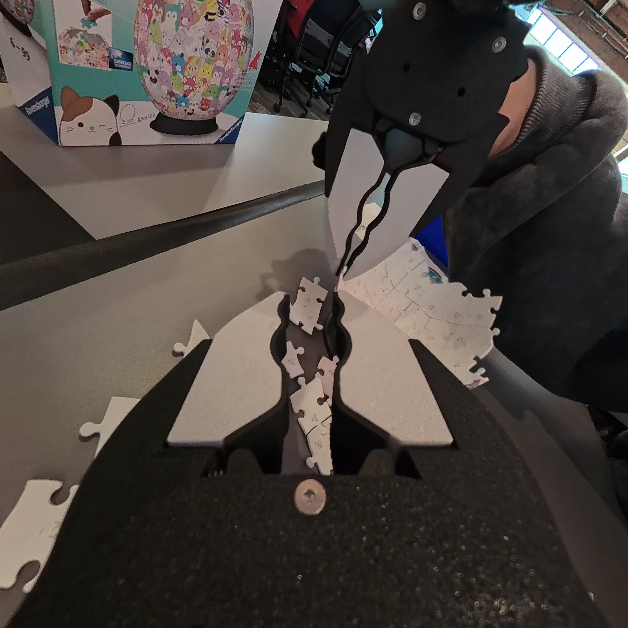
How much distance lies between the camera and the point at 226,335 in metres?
0.10

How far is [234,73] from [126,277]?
0.24 meters

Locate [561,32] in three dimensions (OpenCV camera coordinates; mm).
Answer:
(4334, -4931, 4621)

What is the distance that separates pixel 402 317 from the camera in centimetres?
23.2

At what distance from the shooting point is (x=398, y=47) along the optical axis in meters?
0.13

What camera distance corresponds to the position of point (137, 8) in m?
0.17

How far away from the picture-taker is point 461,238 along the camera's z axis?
0.758 feet

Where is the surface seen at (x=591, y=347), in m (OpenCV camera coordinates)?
(0.296, 0.036, 0.282)

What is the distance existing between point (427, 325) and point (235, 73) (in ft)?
1.01

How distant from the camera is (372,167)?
159 millimetres

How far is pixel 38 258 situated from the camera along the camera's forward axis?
14.6 centimetres

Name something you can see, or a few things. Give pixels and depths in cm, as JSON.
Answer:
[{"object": "puzzle box", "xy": [149, 74], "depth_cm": 20.5}, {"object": "grey sleeve", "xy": [523, 160], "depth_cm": 20.1}]

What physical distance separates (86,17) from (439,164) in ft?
0.74

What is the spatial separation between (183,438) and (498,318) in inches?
13.69

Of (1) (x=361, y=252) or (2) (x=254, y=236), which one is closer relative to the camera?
(1) (x=361, y=252)

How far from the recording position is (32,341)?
125 millimetres

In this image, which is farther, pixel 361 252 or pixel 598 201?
pixel 598 201

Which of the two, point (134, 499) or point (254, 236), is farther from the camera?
point (254, 236)
